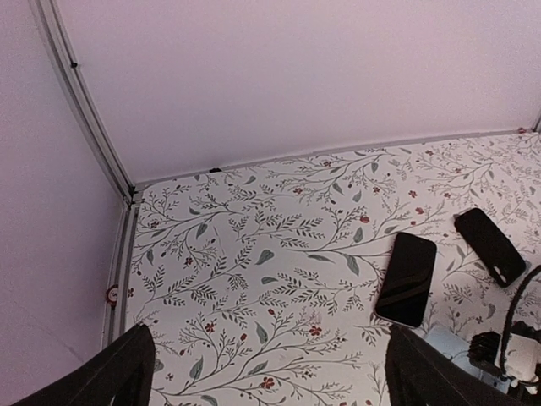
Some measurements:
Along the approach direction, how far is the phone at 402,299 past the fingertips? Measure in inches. 7.6 inches
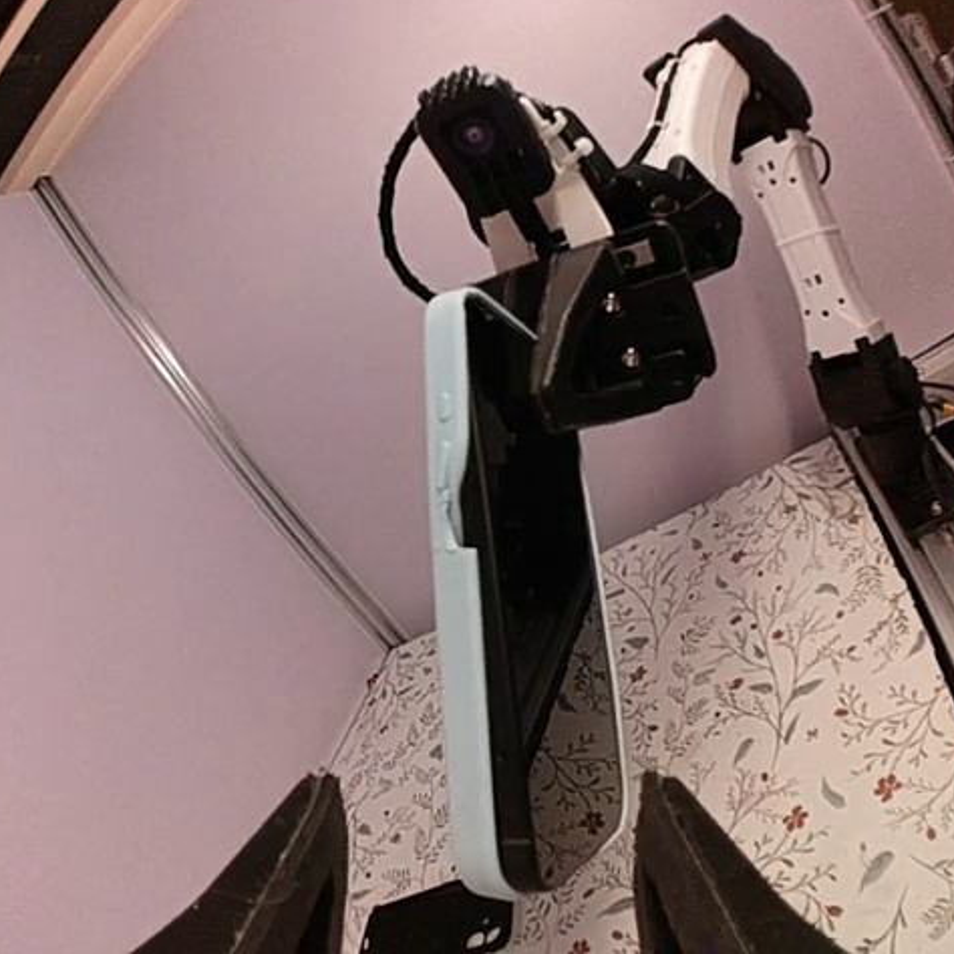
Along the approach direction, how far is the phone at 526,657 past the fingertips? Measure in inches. 2.2 inches
